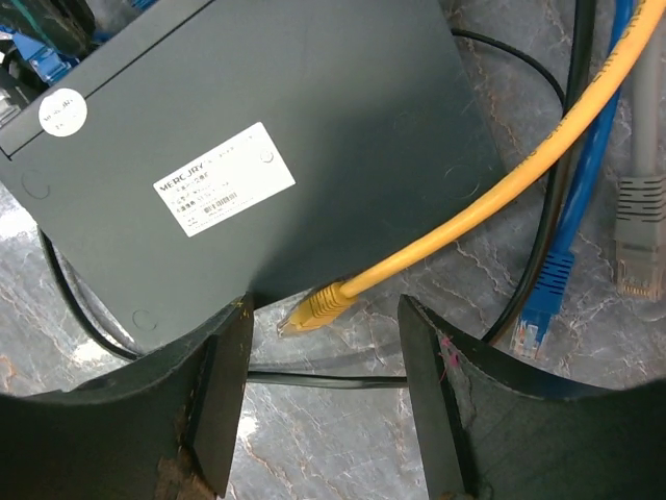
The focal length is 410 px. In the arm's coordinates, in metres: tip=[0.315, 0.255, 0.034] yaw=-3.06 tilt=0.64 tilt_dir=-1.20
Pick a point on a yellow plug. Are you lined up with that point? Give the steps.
Yellow plug: at (317, 307)
Going straight down, the gripper lands at: (325, 307)
Error right in the image ≈ -0.003 m
Error up in the image ≈ 0.000 m
Image right, in the arm's axes = (cos(yaw), sin(yaw)) = (cos(-3.06), sin(-3.06)) = (-0.997, -0.082)
Image up, in the arm's axes = (-sin(yaw), cos(yaw)) = (0.082, -0.997)
Move = error right × image right + error up × image up = -0.003 × (-0.997, -0.082) + 0.000 × (0.082, -0.997) = (0.003, 0.000) m
Target = tip + move = (0.315, 0.255) + (0.003, 0.000) = (0.318, 0.255) m
Distance to move = √(0.003² + 0.000²) = 0.003 m
Lined up (within 0.02 m)? 0.003 < 0.02, so yes
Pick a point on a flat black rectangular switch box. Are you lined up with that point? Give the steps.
Flat black rectangular switch box: at (281, 94)
Going straight down, the gripper lands at: (325, 307)
Error right in the image ≈ -0.009 m
Error up in the image ≈ 0.072 m
Image right, in the arm's axes = (cos(yaw), sin(yaw)) = (cos(-3.06), sin(-3.06)) = (-0.997, -0.082)
Image up, in the arm's axes = (-sin(yaw), cos(yaw)) = (0.082, -0.997)
Move = error right × image right + error up × image up = -0.009 × (-0.997, -0.082) + 0.072 × (0.082, -0.997) = (0.015, -0.071) m
Target = tip + move = (0.315, 0.255) + (0.015, -0.071) = (0.330, 0.184) m
Distance to move = √(0.015² + (-0.071)²) = 0.073 m
Lined up (within 0.02 m)? 0.073 ≥ 0.02, so no
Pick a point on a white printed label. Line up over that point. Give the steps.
White printed label: at (224, 177)
Going straight down, the gripper lands at: (325, 307)
Error right in the image ≈ -0.030 m
Error up in the image ≈ 0.048 m
Image right, in the arm's axes = (cos(yaw), sin(yaw)) = (cos(-3.06), sin(-3.06)) = (-0.997, -0.082)
Image up, in the arm's axes = (-sin(yaw), cos(yaw)) = (0.082, -0.997)
Move = error right × image right + error up × image up = -0.030 × (-0.997, -0.082) + 0.048 × (0.082, -0.997) = (0.034, -0.045) m
Target = tip + move = (0.315, 0.255) + (0.034, -0.045) = (0.349, 0.210) m
Distance to move = √(0.034² + (-0.045)²) = 0.056 m
Lined up to begin with (within 0.02 m)? 0.056 ≥ 0.02, so no
